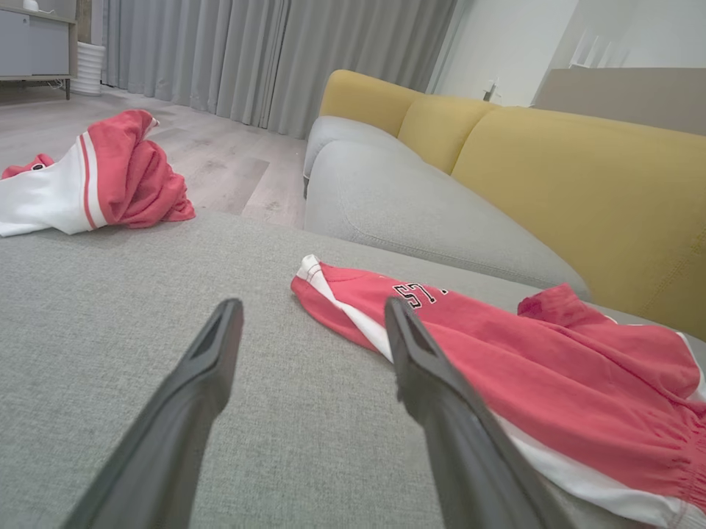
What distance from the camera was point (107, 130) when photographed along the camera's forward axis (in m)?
0.30

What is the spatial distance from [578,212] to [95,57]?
329.2 centimetres

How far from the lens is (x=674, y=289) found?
72.6 cm

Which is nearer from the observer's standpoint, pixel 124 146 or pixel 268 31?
pixel 124 146

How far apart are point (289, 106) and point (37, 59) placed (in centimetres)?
206.8

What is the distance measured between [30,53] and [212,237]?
257.5 cm

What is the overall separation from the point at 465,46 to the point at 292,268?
3.18 meters

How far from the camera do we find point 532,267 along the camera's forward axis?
2.411ft

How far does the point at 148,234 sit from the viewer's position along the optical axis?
1.060 ft

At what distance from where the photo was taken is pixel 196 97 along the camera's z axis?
3.40m

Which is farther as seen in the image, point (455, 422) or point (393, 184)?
point (393, 184)

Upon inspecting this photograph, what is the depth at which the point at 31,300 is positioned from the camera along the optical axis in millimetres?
208

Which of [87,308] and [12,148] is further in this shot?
[12,148]

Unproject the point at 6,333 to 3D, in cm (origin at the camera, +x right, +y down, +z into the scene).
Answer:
(-20.1, 4.0, 18.1)

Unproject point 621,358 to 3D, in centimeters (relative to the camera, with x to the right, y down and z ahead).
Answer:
(21.3, 7.5, 30.0)

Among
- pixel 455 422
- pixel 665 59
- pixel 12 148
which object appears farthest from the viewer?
pixel 665 59

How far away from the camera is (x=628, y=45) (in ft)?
5.72

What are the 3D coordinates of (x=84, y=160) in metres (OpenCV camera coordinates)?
(-0.242, -0.095, 0.299)

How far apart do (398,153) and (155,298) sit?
142.3 centimetres

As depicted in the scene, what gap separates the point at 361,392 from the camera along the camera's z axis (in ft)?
0.75

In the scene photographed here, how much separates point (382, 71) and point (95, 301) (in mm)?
3811

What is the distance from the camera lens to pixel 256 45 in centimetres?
327.8

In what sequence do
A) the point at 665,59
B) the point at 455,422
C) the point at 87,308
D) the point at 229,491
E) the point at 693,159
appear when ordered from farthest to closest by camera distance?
the point at 665,59 > the point at 693,159 > the point at 87,308 > the point at 229,491 > the point at 455,422
